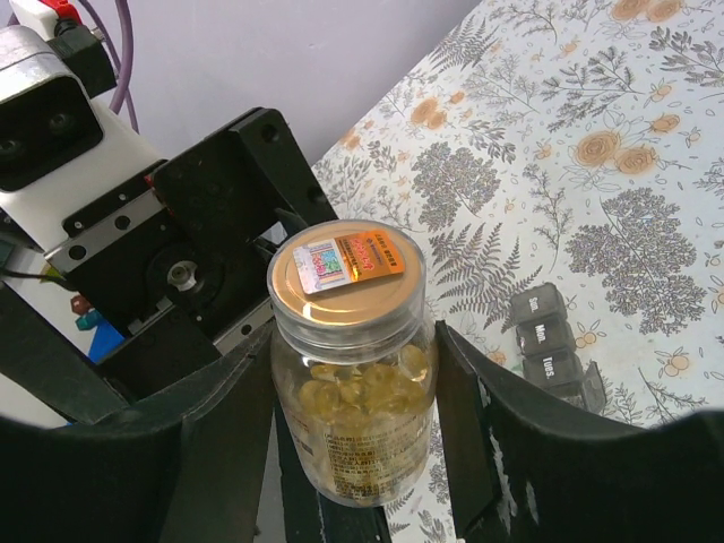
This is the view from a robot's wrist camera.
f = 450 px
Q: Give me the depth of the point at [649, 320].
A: about 32.2 cm
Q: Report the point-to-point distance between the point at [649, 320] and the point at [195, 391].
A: about 33.8 cm
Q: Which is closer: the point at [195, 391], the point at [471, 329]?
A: the point at [195, 391]
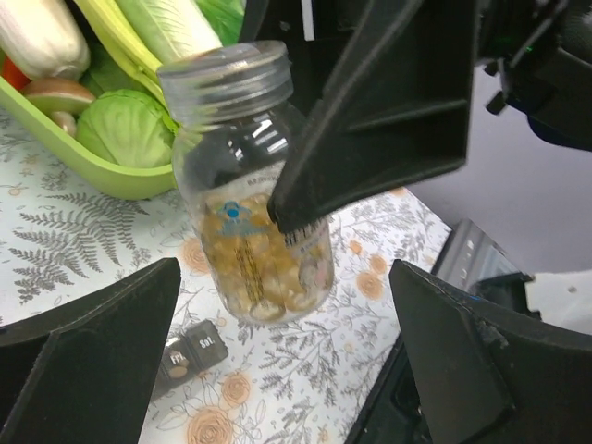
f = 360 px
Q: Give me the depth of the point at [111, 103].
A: about 32.9 cm
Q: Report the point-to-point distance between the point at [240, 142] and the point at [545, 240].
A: about 66.4 cm
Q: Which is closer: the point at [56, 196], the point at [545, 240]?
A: the point at [56, 196]
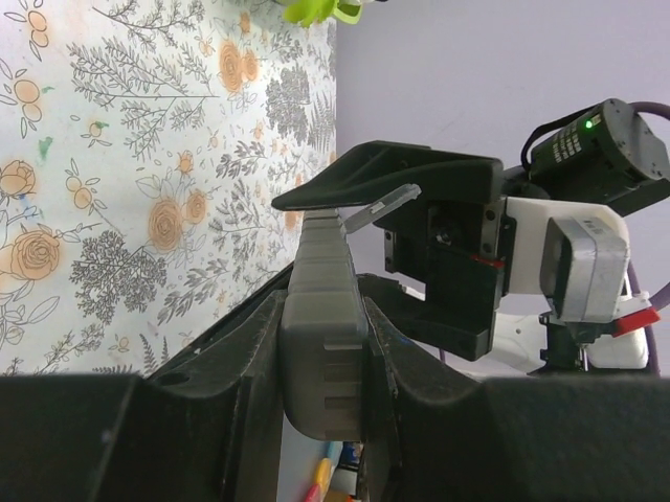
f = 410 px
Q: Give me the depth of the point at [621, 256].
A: about 17.5 cm
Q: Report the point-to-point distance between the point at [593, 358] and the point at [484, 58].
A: about 49.9 cm
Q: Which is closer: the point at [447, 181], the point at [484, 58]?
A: the point at [447, 181]
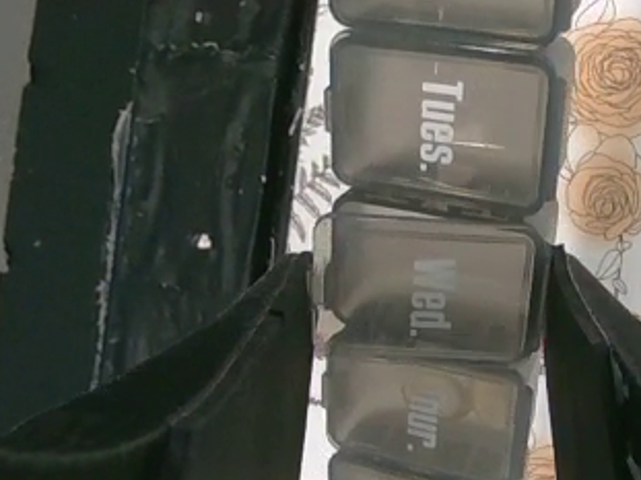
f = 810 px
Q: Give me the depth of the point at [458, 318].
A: about 13.9 cm
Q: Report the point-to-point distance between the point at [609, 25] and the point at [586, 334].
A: about 18.8 cm
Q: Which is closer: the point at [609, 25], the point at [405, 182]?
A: the point at [405, 182]
